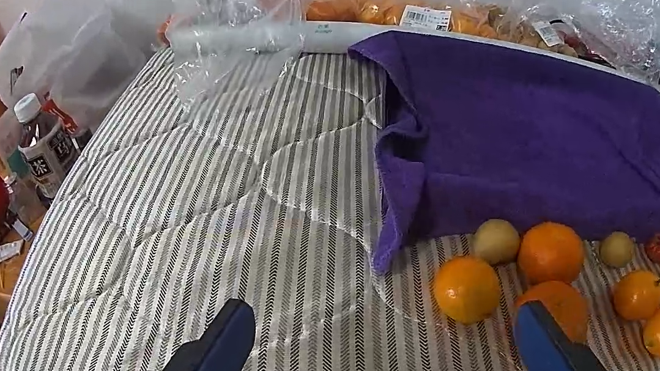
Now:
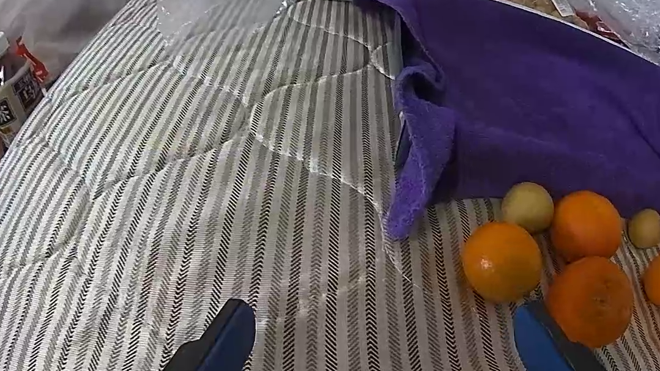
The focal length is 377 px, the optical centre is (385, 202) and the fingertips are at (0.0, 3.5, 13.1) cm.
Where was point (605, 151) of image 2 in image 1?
[581, 179]
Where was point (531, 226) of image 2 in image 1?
[496, 258]
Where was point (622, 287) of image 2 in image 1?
[576, 308]
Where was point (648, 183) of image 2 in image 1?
[623, 205]
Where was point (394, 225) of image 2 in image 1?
[378, 263]
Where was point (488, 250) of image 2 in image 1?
[454, 281]
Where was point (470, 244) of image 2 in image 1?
[440, 277]
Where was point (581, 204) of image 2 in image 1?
[543, 235]
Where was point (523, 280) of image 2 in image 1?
[483, 306]
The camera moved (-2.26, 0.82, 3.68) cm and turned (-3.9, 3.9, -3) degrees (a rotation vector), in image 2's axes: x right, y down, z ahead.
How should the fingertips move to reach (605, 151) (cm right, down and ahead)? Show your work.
Same point in image 1: (581, 179)
Lens distortion: too large to triangulate
Estimated depth: about 23.8 cm
Right of the camera: about 16.0 cm
Down from the camera: about -3.7 cm
Offset = (right, down, depth) - fingertips = (16.0, -3.7, 23.8) - (0.0, 3.5, 13.1) = (16.0, -7.2, 10.7) cm
If I closed now, would that point be between the fingertips? no
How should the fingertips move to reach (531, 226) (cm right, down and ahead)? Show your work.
Same point in image 1: (496, 258)
Lens distortion: too large to triangulate
Estimated depth: about 17.0 cm
Right of the camera: about 7.0 cm
Down from the camera: about 1.1 cm
Offset = (right, down, depth) - fingertips = (7.0, 1.1, 17.0) - (0.0, 3.5, 13.1) = (7.0, -2.4, 3.9) cm
If I closed now, would that point be between the fingertips? no
